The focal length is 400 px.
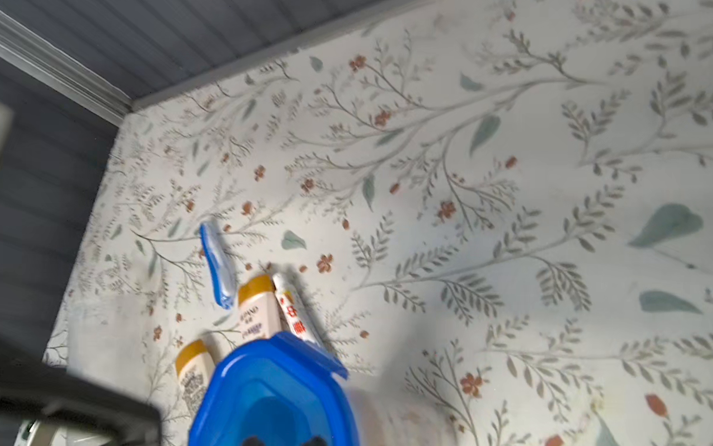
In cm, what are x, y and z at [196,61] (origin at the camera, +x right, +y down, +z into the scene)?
(-25.2, -23.5, 58.8)

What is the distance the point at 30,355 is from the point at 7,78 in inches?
27.77

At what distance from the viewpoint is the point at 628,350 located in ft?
0.782

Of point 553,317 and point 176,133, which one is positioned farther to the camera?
point 176,133

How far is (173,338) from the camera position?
1.366ft

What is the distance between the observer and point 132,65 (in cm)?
61.5

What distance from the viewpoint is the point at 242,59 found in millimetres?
559

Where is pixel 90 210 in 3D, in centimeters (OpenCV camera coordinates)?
(-50.3, -2.2, 67.3)

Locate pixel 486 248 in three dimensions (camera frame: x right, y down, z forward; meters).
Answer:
(0.085, 0.017, 0.291)

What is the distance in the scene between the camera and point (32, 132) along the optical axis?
0.591 metres

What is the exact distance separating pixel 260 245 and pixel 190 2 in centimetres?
31.7

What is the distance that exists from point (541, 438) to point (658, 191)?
14.5 cm

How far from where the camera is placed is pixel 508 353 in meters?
0.262

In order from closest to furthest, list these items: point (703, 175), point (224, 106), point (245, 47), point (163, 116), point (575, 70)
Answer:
point (703, 175)
point (575, 70)
point (224, 106)
point (245, 47)
point (163, 116)

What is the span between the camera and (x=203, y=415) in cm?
15.8

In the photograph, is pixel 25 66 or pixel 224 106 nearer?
pixel 224 106

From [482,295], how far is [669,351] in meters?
0.092

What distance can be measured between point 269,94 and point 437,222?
272 millimetres

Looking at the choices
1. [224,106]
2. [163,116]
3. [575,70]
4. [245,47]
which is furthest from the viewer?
[163,116]

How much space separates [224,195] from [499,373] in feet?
1.088

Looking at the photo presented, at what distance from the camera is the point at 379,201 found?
1.133ft

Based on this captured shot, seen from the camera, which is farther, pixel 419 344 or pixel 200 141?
pixel 200 141

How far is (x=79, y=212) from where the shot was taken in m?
0.650
